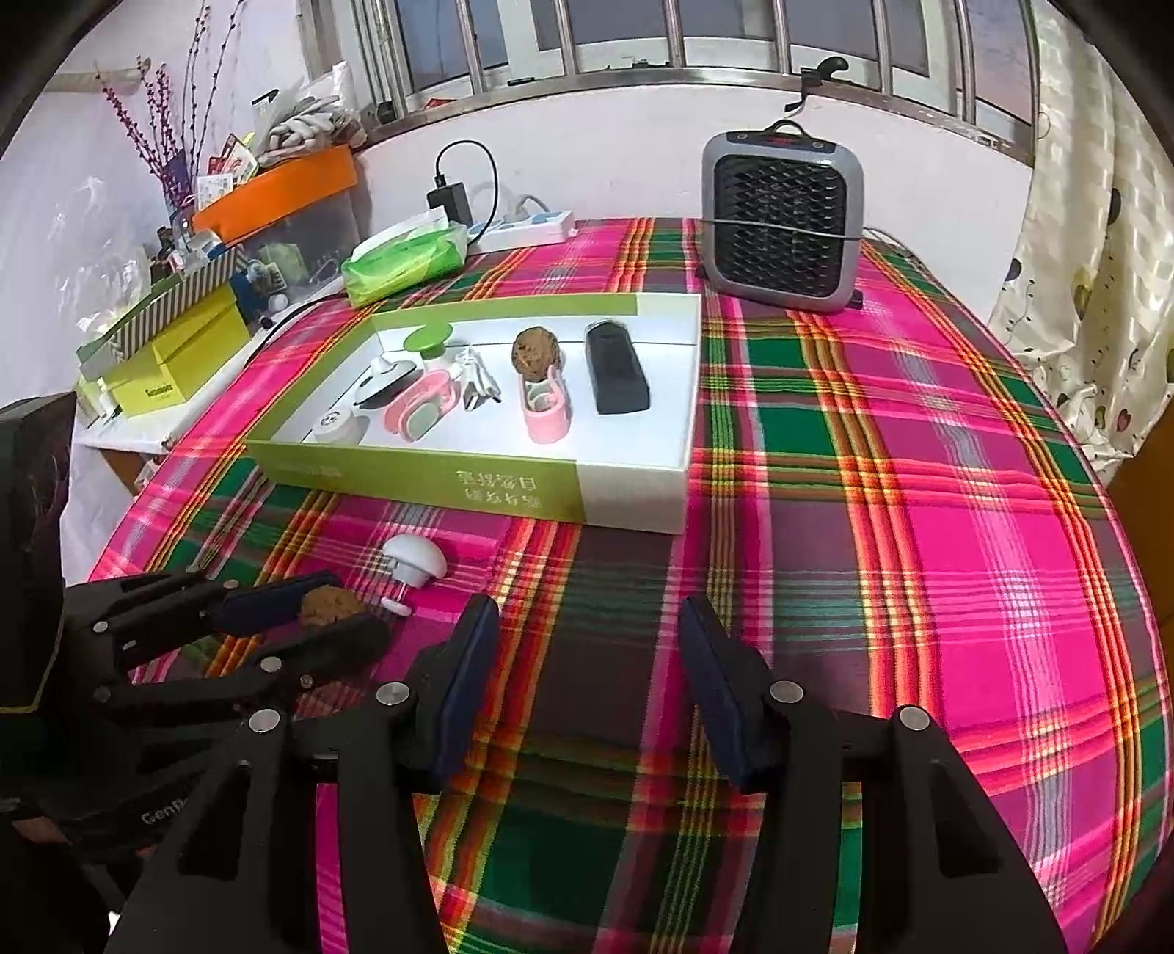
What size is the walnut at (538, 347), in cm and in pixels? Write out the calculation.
True size ≈ 2.9 cm
Edges: (519, 374), (550, 332)
Size in the image = √((550 − 519)² + (374 − 332)²) = 52 px
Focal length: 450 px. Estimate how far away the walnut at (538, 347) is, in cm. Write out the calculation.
Distance from the camera = focal length × true size ÷ size in the image = 450 × 2.9 ÷ 52 = 25.1 cm
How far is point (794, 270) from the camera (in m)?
0.261
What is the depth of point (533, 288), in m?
0.362
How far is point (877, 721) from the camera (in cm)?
6.6
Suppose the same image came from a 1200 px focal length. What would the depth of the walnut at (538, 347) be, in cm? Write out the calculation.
Distance from the camera = focal length × true size ÷ size in the image = 1200 × 2.9 ÷ 52 = 66.9 cm
